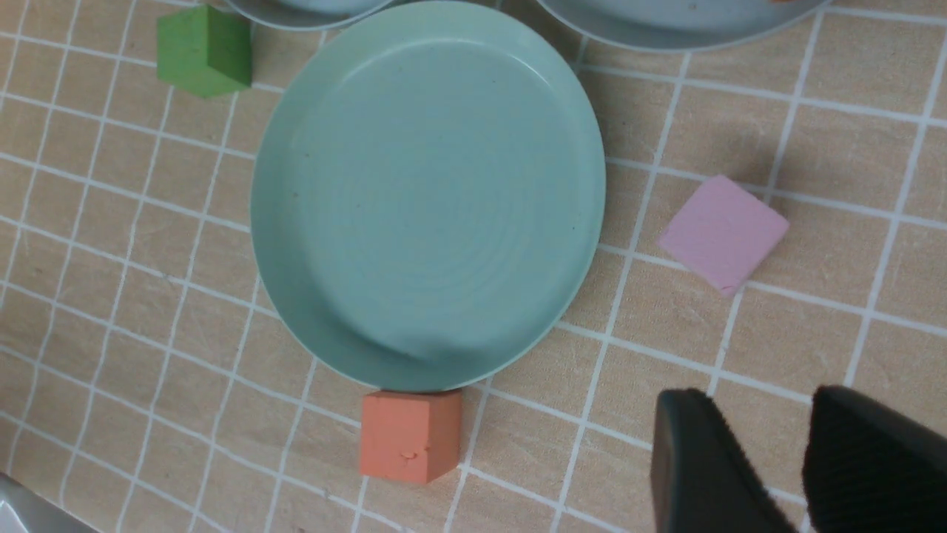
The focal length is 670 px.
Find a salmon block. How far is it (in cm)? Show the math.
Location: (409, 420)
Opposite edges: (361, 434), (460, 437)
Apparent span = √((460 − 361)² + (437 − 434)²) = 99 px
True span ≈ 4.7 cm
Depth = focal length × true span / apparent span = 670 × 4.7 / 99 = 31.8 cm
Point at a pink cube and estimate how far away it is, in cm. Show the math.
Location: (721, 235)
Opposite edges: (694, 272), (752, 195)
Apparent span = √((752 − 694)² + (272 − 195)²) = 96 px
True span ≈ 3.6 cm
Depth = focal length × true span / apparent span = 670 × 3.6 / 96 = 25.1 cm
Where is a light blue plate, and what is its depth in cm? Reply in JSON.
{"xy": [429, 200], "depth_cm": 33.6}
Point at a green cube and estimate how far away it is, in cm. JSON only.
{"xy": [205, 56], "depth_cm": 35.1}
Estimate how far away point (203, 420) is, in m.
0.378
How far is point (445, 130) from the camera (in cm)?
33.5
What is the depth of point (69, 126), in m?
0.429
